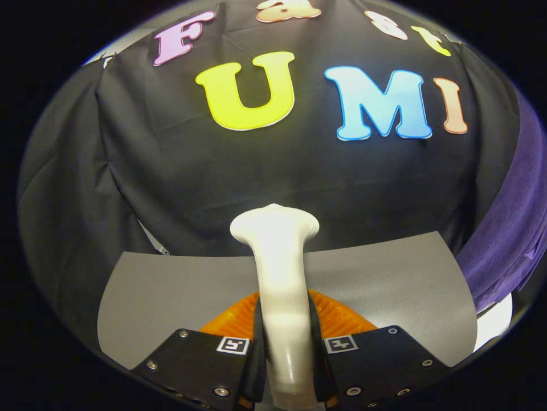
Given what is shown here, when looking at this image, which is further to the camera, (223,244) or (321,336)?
(223,244)

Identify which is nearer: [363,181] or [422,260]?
[422,260]

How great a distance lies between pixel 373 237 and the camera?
2.393ft

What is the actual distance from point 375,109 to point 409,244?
1.668 feet

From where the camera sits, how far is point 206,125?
51.1 cm

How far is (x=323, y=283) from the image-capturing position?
0.577 ft

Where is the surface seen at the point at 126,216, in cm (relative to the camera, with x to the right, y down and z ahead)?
(-58.0, 3.9, 56.7)

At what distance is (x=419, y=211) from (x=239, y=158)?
0.77 m

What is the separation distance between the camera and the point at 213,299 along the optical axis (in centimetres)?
18.0

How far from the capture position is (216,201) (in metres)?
0.67

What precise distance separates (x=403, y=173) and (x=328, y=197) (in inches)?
12.07

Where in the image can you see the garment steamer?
(281, 268)

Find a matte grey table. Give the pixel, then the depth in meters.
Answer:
(400,285), 0.146 meters

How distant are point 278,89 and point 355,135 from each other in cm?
29.2

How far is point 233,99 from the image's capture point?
18.70 inches

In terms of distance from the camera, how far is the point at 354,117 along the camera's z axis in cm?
48.5

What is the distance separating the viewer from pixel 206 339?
0.198 feet

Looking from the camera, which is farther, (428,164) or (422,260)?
(428,164)

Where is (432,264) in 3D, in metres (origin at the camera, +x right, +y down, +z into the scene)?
(0.188, 0.079, 0.150)
